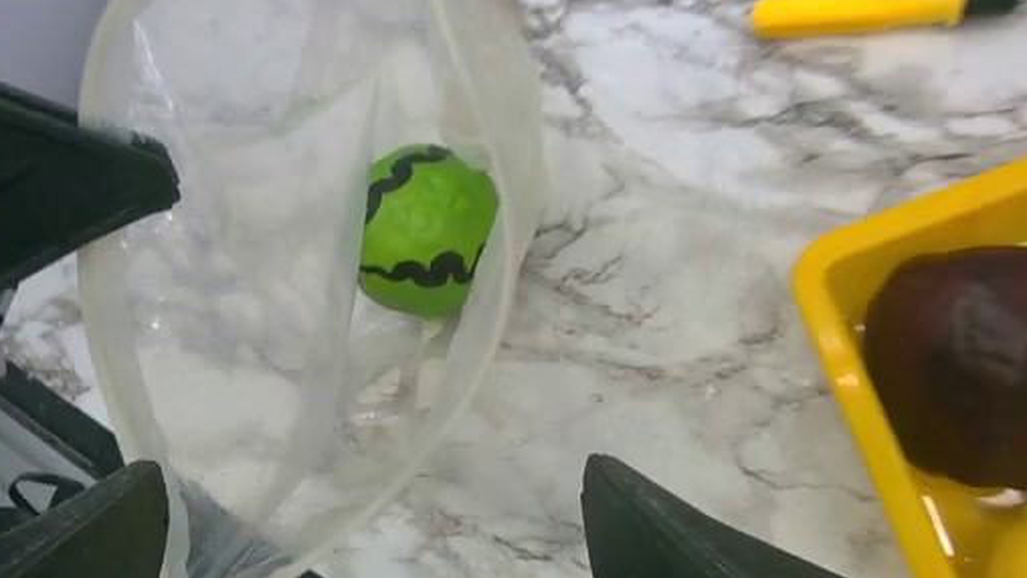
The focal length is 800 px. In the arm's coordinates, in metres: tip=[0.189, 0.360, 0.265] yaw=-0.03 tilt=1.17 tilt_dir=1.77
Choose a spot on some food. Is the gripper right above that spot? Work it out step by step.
Food: at (957, 318)
Going straight down, the gripper lands at: (644, 532)
Error right in the picture ≈ 0.120 m
Error up in the picture ≈ 0.062 m
Picture right, in the arm's axes = (cos(yaw), sin(yaw)) = (cos(-0.03), sin(-0.03)) = (1.000, -0.030)
Picture up, in the arm's axes = (-sin(yaw), cos(yaw)) = (0.030, 1.000)
Move = error right × picture right + error up × picture up = 0.120 × (1.000, -0.030) + 0.062 × (0.030, 1.000) = (0.122, 0.058) m
New position = tip + move = (0.189, 0.360) + (0.122, 0.058) = (0.311, 0.418) m
Distance to move = √(0.122² + 0.058²) = 0.135 m
Lined up (within 0.02 m)? 0.135 ≥ 0.02, so no
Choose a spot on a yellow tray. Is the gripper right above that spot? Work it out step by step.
Yellow tray: at (864, 249)
Going straight down, the gripper lands at: (644, 532)
Error right in the picture ≈ 0.098 m
Error up in the picture ≈ 0.093 m
Picture right, in the arm's axes = (cos(yaw), sin(yaw)) = (cos(-0.03), sin(-0.03)) = (1.000, -0.030)
Picture up, in the arm's axes = (-sin(yaw), cos(yaw)) = (0.030, 1.000)
Move = error right × picture right + error up × picture up = 0.098 × (1.000, -0.030) + 0.093 × (0.030, 1.000) = (0.101, 0.090) m
New position = tip + move = (0.189, 0.360) + (0.101, 0.090) = (0.290, 0.450) m
Distance to move = √(0.101² + 0.090²) = 0.135 m
Lined up (within 0.02 m)? 0.135 ≥ 0.02, so no
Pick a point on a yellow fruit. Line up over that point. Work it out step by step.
Yellow fruit: at (1011, 566)
Going straight down, the gripper lands at: (644, 532)
Error right in the picture ≈ 0.129 m
Error up in the picture ≈ -0.017 m
Picture right, in the arm's axes = (cos(yaw), sin(yaw)) = (cos(-0.03), sin(-0.03)) = (1.000, -0.030)
Picture up, in the arm's axes = (-sin(yaw), cos(yaw)) = (0.030, 1.000)
Move = error right × picture right + error up × picture up = 0.129 × (1.000, -0.030) + (-0.017) × (0.030, 1.000) = (0.128, -0.021) m
New position = tip + move = (0.189, 0.360) + (0.128, -0.021) = (0.317, 0.339) m
Distance to move = √(0.128² + (-0.021)²) = 0.130 m
Lined up before moving (within 0.02 m)? 0.130 ≥ 0.02, so no
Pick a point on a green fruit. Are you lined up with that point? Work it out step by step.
Green fruit: at (431, 207)
Going straight down, the gripper lands at: (644, 532)
Error right in the picture ≈ -0.064 m
Error up in the picture ≈ 0.139 m
Picture right, in the arm's axes = (cos(yaw), sin(yaw)) = (cos(-0.03), sin(-0.03)) = (1.000, -0.030)
Picture up, in the arm's axes = (-sin(yaw), cos(yaw)) = (0.030, 1.000)
Move = error right × picture right + error up × picture up = -0.064 × (1.000, -0.030) + 0.139 × (0.030, 1.000) = (-0.060, 0.141) m
New position = tip + move = (0.189, 0.360) + (-0.060, 0.141) = (0.129, 0.501) m
Distance to move = √((-0.060)² + 0.141²) = 0.153 m
Lined up (within 0.02 m)? 0.153 ≥ 0.02, so no
